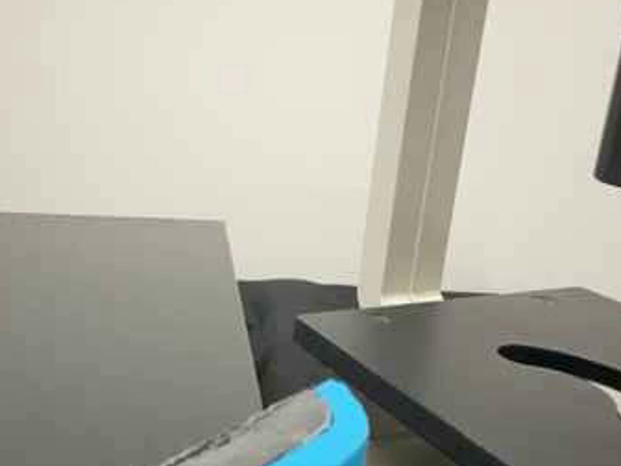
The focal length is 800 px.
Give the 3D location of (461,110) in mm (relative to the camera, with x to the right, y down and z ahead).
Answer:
(79, -64, 440)

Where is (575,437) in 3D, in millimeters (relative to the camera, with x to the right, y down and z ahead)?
(89, 69, 275)

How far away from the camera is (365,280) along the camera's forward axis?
18.04 inches

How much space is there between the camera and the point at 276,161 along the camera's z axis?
111.8 centimetres

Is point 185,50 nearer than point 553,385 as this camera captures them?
No

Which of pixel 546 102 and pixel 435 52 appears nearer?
pixel 435 52

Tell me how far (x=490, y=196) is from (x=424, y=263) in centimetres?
71.0

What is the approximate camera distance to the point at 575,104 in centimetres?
113.4

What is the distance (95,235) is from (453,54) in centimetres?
30.0

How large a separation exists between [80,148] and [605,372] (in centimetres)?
84.8

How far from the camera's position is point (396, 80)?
1.404 feet

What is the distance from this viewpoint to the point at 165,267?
0.526m

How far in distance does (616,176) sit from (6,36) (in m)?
0.902

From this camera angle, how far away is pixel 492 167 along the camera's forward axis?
1.131 metres

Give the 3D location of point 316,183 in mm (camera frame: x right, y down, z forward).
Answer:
(8, -68, 1140)

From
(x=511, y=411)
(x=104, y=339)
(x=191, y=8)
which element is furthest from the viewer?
(x=191, y=8)

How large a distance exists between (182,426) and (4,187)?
0.842m

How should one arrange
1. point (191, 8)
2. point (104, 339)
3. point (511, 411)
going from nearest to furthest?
point (511, 411) < point (104, 339) < point (191, 8)

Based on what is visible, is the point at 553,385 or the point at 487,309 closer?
the point at 553,385

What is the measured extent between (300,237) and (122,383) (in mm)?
823

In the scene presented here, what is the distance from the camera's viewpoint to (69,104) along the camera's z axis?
1.045 m

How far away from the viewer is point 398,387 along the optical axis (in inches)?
11.86

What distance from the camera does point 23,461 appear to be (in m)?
0.271
